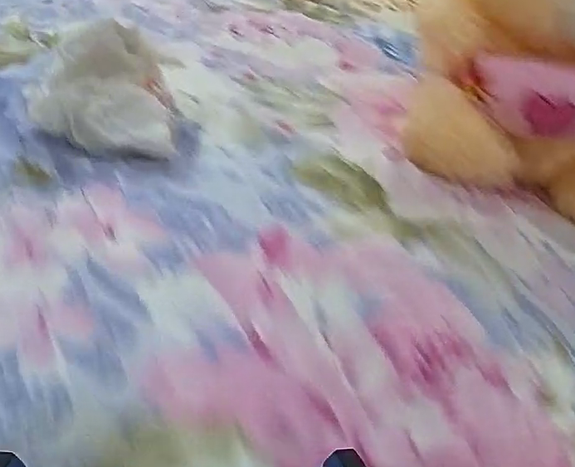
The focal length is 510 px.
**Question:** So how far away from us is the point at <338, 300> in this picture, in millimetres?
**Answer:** 200

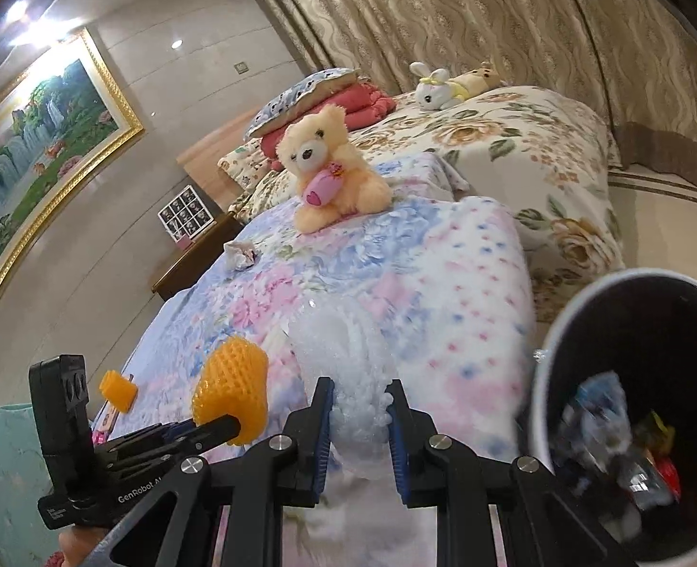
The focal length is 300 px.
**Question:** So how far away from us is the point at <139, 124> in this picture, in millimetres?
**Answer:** 1186

